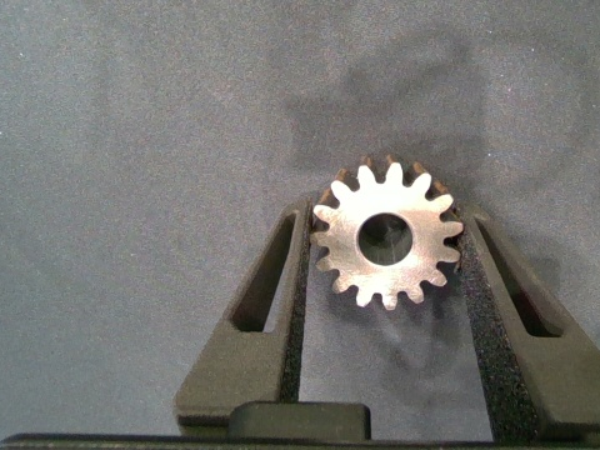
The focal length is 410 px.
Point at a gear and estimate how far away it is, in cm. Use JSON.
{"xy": [388, 231], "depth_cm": 12.7}
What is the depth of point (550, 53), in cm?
11.9
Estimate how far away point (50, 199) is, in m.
0.140
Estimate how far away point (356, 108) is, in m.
0.126
